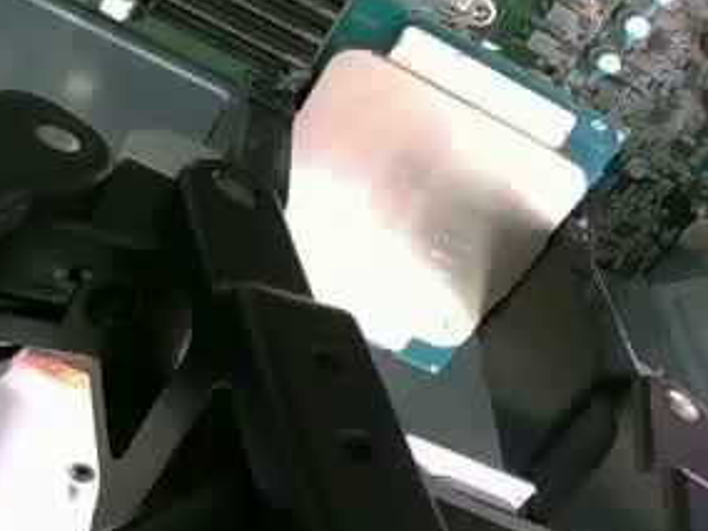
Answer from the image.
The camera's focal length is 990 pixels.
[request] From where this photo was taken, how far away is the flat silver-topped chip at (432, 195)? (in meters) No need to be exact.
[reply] 0.15
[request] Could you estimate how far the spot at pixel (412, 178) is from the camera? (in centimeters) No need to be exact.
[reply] 15
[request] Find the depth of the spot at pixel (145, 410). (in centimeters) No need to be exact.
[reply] 10
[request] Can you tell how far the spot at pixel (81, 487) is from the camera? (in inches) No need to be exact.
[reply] 17
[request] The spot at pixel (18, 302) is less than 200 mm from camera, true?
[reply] yes
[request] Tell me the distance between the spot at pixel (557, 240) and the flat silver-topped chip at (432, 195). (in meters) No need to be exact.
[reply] 0.02
